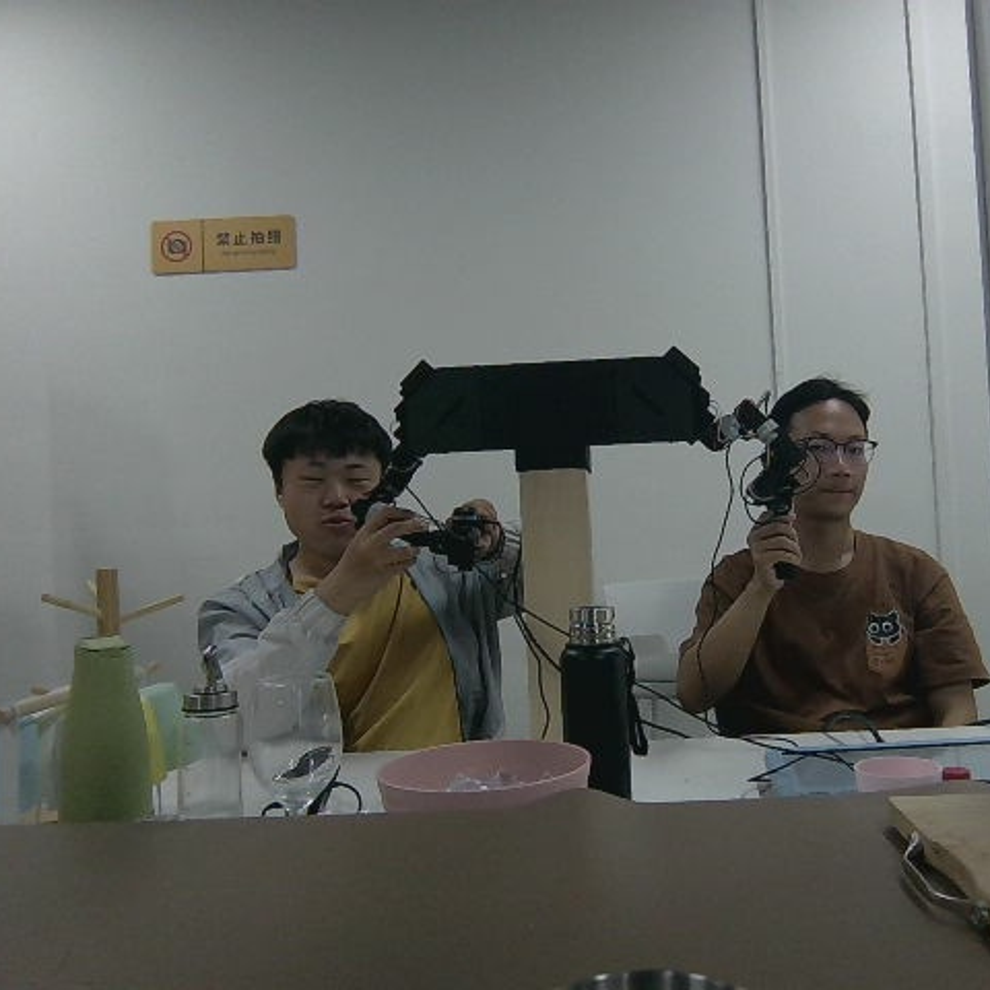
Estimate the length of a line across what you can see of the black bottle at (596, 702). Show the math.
Real size ≈ 7.2 cm
Opposite edges: (562, 702), (630, 702)
Size in pixels = 630 - 562 = 68 px
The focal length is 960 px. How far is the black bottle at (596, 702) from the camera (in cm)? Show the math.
Distance = focal length * real size / size in pixels = 960 * 7.2 / 68 = 101.6 cm
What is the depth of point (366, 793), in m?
1.166
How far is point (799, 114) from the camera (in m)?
2.671
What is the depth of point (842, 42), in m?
2.676
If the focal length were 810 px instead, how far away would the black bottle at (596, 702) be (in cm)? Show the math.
Distance = focal length * real size / size in pixels = 810 * 7.2 / 68 = 85.8 cm
